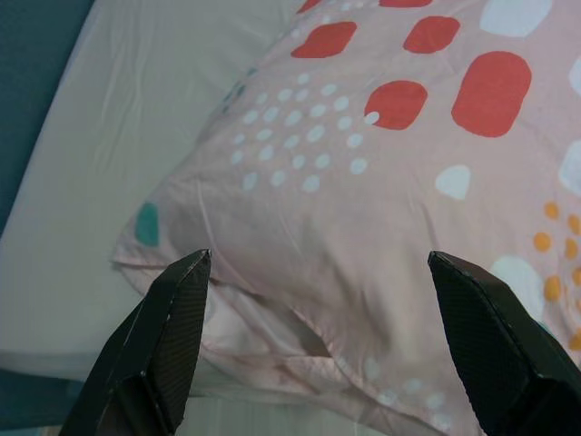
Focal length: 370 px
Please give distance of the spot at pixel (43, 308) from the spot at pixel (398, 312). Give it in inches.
16 in
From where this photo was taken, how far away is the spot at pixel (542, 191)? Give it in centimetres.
25 cm
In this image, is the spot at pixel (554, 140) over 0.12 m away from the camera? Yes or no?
Yes
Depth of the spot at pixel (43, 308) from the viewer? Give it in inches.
17 in
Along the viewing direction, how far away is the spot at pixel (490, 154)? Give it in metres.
0.25 m
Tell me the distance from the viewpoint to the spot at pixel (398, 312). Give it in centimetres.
24 cm
